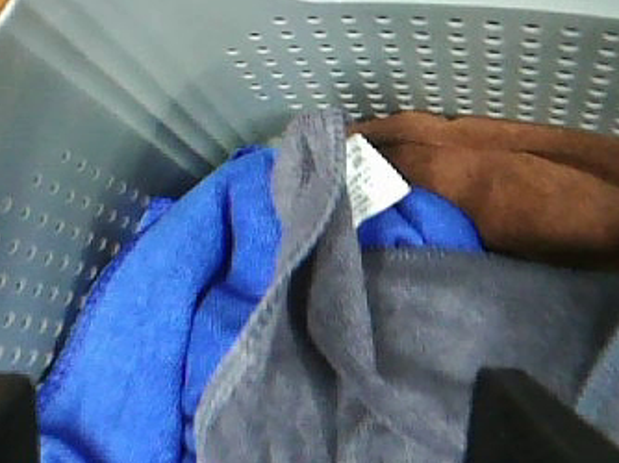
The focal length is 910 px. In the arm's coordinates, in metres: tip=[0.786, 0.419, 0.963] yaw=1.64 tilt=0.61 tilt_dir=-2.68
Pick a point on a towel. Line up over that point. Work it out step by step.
Towel: pixel (401, 404)
Going straight down, the gripper lands at: (360, 407)
Gap right in the picture ≈ 0.011 m
Gap up in the picture ≈ 0.001 m
Picture right, in the arm's axes = (cos(yaw), sin(yaw)) = (cos(1.64), sin(1.64)) = (-0.069, 0.998)
Picture up, in the arm's axes = (-sin(yaw), cos(yaw)) = (-0.998, -0.069)
Move = gap right · picture right + gap up · picture up = 0.011 · (-0.069, 0.998) + 0.001 · (-0.998, -0.069) = (-0.002, 0.011) m
New position = tip + move = (0.786, 0.419) + (-0.002, 0.011) = (0.784, 0.430) m
Length of the move = √((-0.002)² + 0.011²) = 0.011 m
Lined up already (within 0.02 m)? 0.011 < 0.02, so yes
